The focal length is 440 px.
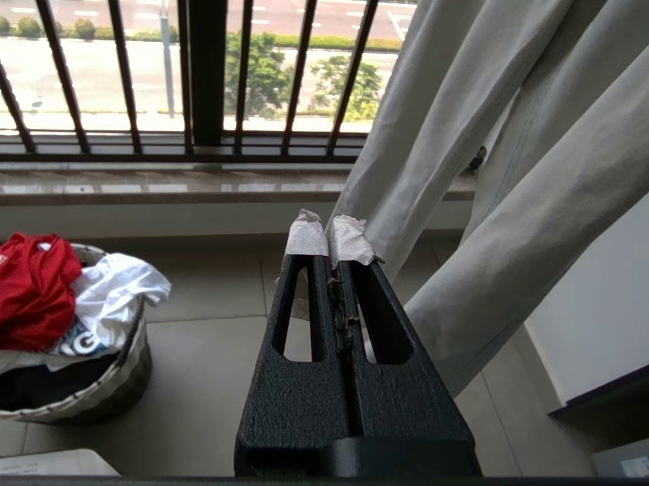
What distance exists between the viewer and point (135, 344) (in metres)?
0.706

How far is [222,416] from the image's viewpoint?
1.044m

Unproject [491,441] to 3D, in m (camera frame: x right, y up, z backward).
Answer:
(0.437, -0.526, -1.186)

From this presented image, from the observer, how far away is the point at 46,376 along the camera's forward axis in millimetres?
672

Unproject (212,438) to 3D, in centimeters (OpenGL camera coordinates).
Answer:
(-27.4, -47.1, -101.8)

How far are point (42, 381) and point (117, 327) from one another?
5.87 inches

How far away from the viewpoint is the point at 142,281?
739mm

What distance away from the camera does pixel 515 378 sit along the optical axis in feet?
4.155

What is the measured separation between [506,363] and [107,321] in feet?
3.534

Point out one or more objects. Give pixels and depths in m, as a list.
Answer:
- laundry basket (57, 398): 0.663 m

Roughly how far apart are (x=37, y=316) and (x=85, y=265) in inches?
5.80

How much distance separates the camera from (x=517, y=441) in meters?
1.197

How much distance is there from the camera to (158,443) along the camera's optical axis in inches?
38.26

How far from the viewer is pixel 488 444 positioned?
1.177m

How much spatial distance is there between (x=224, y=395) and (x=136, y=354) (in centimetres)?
39.7
